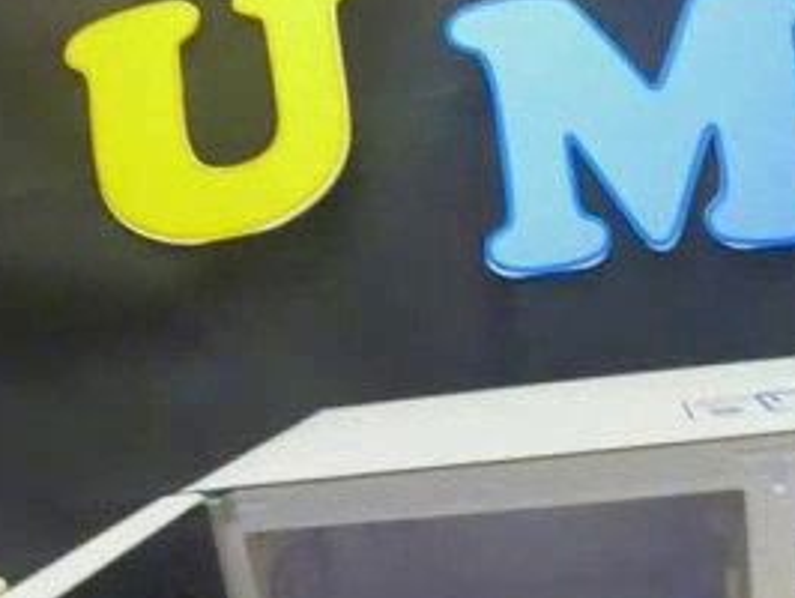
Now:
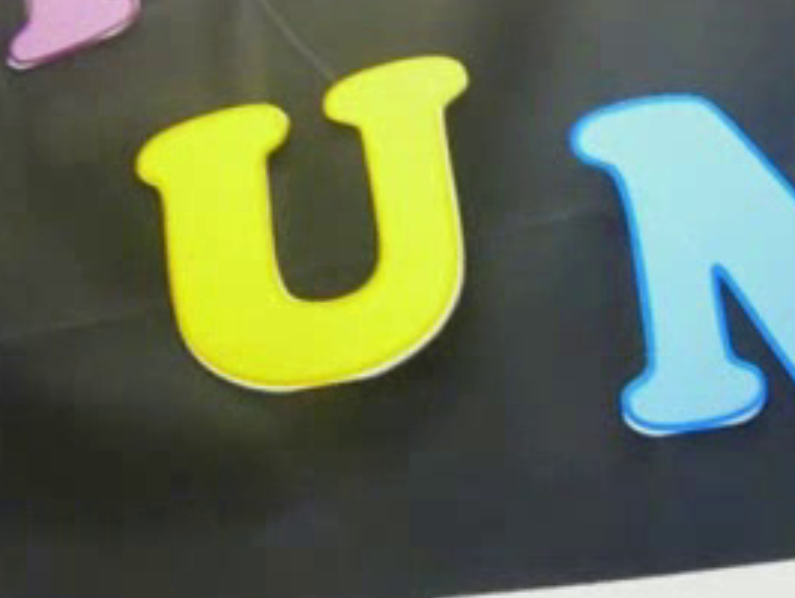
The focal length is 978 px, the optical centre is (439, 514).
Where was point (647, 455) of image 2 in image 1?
[508, 301]
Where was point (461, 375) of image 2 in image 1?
[346, 230]
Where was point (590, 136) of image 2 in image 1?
[463, 26]
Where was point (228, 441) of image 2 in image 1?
[143, 292]
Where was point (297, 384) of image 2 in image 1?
[203, 238]
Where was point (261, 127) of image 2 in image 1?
[175, 19]
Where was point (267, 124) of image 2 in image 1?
[180, 17]
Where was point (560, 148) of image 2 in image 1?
[437, 36]
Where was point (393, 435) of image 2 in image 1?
[287, 283]
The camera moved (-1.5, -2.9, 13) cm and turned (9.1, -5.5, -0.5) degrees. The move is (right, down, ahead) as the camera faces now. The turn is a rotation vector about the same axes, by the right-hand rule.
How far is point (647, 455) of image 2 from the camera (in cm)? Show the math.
Match in image 1: (508, 301)
Lens distortion: too large to triangulate
Depth by eye ≈ 73.9 cm
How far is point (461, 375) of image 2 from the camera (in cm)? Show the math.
Match in image 1: (346, 230)
Lens distortion: too large to triangulate
Depth by eye ≈ 77.4 cm
